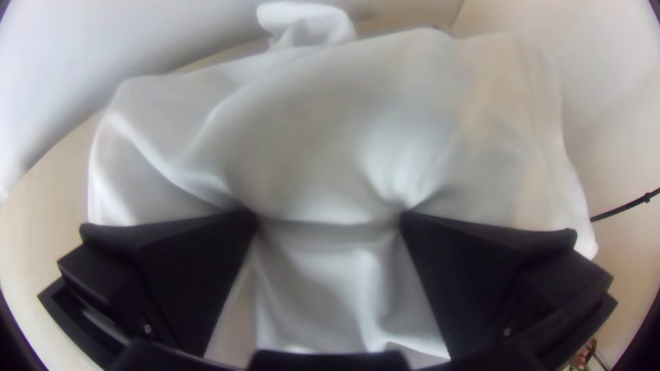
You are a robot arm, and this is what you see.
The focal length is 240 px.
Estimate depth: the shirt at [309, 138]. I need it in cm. 12.2 centimeters
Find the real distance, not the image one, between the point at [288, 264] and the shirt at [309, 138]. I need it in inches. 2.5 inches
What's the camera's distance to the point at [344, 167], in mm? 119 millimeters
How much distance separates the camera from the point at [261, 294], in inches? 3.8 inches
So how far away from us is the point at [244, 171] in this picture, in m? 0.109 meters
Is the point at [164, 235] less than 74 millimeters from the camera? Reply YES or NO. YES
